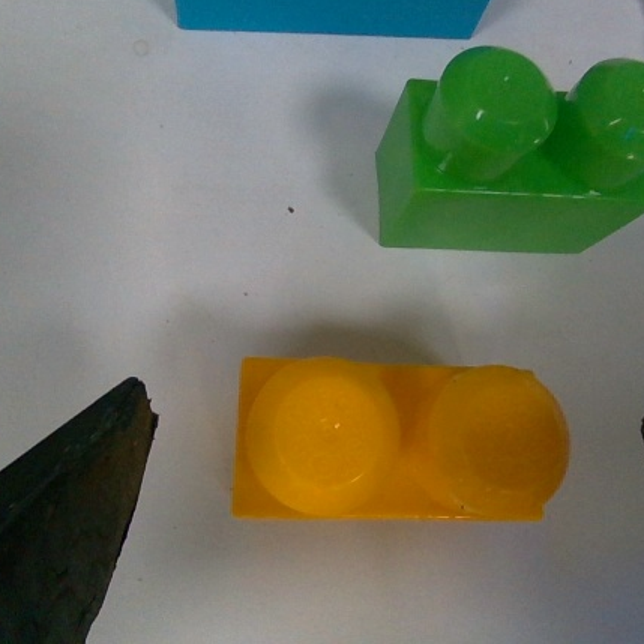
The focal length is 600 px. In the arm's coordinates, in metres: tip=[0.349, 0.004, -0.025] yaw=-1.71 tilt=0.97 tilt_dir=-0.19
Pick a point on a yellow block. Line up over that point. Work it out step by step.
Yellow block: pixel (343, 440)
Spot straight below the gripper: (395, 403)
Gap right in the picture ≈ -0.009 m
Gap up in the picture ≈ -0.007 m
Picture right, in the arm's axes = (cos(yaw), sin(yaw)) = (cos(-1.71), sin(-1.71)) = (-0.139, -0.990)
Picture up, in the arm's axes = (-sin(yaw), cos(yaw)) = (0.990, -0.139)
Move = gap right * picture right + gap up * picture up = -0.009 * (-0.139, -0.990) + (-0.007) * (0.990, -0.139) = (-0.006, 0.010) m
New position = tip + move = (0.349, 0.004) + (-0.006, 0.010) = (0.343, 0.014) m
Distance to move = sqrt((-0.006)^2 + 0.010^2) = 0.012 m
Lined up already (within 0.02 m)? 0.012 < 0.02, so yes
